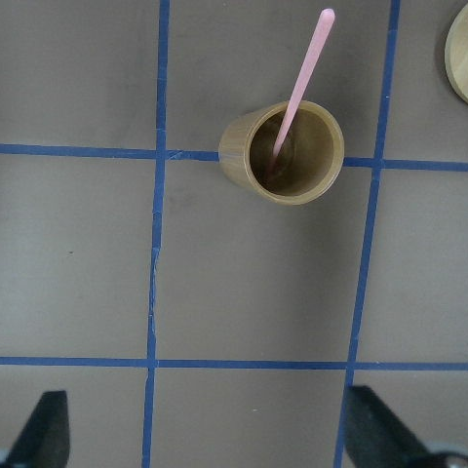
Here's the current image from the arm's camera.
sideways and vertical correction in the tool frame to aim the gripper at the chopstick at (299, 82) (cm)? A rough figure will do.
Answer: right 8 cm / up 15 cm
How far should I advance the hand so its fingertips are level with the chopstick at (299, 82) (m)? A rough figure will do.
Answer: 0.18 m
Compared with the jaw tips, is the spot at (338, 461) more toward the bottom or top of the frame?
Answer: bottom
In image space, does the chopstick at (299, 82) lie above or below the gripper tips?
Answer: above
